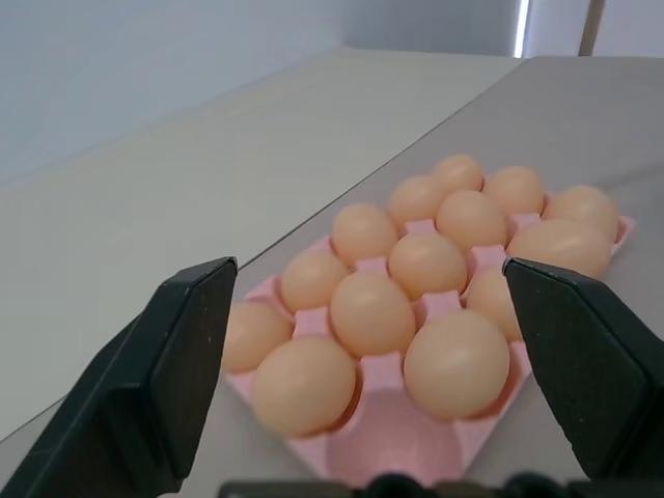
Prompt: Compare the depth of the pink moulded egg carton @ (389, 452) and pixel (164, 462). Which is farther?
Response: pink moulded egg carton @ (389, 452)

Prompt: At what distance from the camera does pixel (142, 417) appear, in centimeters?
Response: 6.1

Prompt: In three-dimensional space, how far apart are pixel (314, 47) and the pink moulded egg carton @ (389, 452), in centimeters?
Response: 81.1

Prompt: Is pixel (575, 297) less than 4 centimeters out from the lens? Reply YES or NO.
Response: NO.

